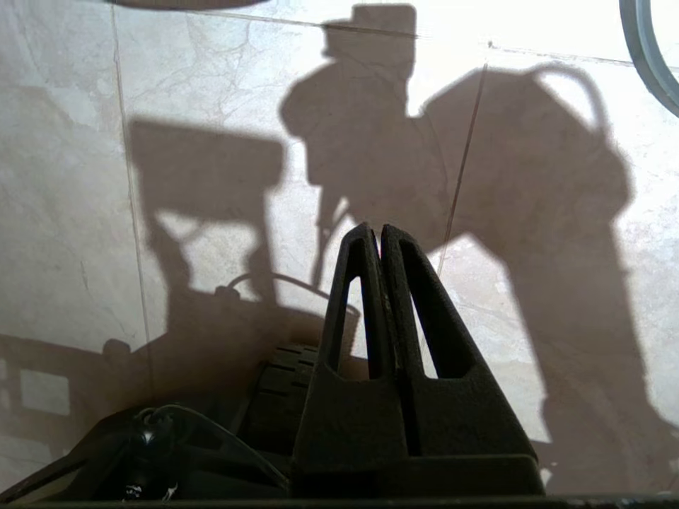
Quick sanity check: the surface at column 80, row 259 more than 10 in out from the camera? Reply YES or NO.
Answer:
YES
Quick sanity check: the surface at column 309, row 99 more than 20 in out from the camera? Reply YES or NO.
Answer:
NO
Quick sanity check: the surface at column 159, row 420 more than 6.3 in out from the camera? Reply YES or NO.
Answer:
YES
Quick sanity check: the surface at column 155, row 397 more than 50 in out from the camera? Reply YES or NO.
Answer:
NO
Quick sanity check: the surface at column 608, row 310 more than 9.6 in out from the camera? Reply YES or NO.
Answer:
YES
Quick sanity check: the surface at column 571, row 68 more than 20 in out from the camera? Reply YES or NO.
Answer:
NO
